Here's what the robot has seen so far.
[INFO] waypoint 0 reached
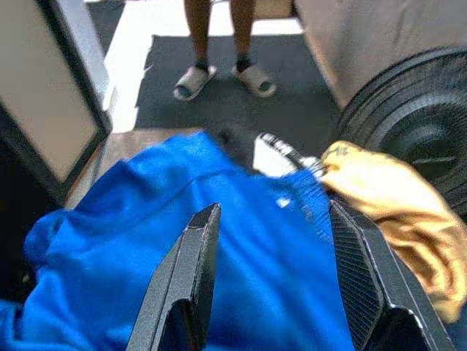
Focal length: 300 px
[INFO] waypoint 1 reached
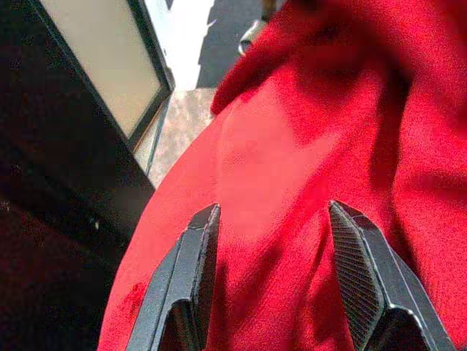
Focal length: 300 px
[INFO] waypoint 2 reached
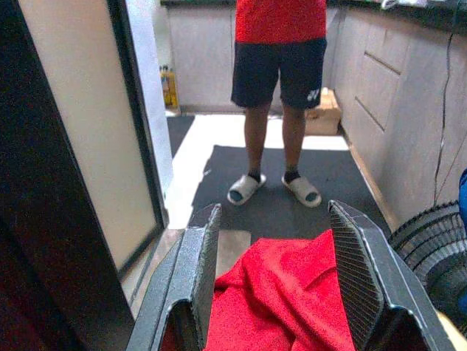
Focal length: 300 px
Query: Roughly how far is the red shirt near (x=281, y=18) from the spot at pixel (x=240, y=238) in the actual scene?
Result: Looks like 77.9 centimetres.
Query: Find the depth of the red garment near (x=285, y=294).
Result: It's roughly 28.7 centimetres from the lens.
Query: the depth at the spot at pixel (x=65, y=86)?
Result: 69.0 centimetres, roughly.
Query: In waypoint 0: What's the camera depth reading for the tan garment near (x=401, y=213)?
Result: Roughly 24.9 centimetres from the viewpoint.
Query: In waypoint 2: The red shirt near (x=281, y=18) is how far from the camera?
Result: That's 98.9 centimetres.
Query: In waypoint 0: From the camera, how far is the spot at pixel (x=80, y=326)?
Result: Somewhere near 17.2 centimetres.
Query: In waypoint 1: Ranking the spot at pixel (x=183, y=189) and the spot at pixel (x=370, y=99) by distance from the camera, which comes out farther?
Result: The spot at pixel (x=183, y=189).
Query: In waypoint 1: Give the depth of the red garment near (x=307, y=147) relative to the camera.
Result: Close to 12.7 centimetres.
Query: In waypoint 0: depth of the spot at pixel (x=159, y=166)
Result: Approximately 20.3 centimetres.
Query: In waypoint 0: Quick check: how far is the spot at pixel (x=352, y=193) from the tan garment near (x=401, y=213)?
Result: Approximately 4.1 centimetres.
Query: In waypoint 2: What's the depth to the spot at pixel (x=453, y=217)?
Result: 46.5 centimetres.
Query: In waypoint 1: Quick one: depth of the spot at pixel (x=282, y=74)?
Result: The spot at pixel (x=282, y=74) sits about 16.1 centimetres away.
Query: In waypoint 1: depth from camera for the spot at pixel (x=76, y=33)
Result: The depth is 66.9 centimetres.
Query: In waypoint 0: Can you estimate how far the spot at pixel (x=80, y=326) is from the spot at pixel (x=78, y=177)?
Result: 85.1 centimetres or so.
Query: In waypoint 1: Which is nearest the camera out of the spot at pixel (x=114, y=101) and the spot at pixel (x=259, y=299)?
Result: It looks like the spot at pixel (x=259, y=299) is nearer.
